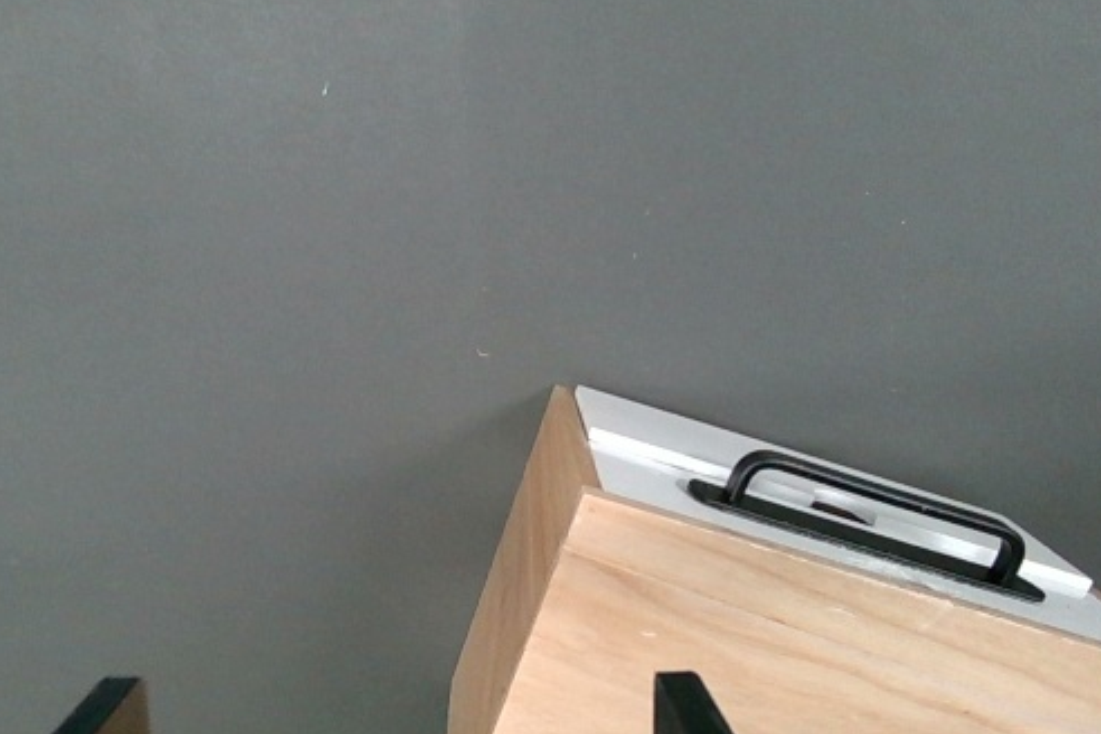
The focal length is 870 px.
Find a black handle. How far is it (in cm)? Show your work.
Location: (1001, 573)
Endpoints: (731, 474), (1020, 560)
Apparent size = √((1020 − 731)² + (560 − 474)²) = 302 px
True size ≈ 16.8 cm
Depth = focal length × true size / apparent size = 870 × 16.8 / 302 = 48.4 cm
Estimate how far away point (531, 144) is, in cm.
57.4
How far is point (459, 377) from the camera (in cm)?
61.7
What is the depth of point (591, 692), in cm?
44.1
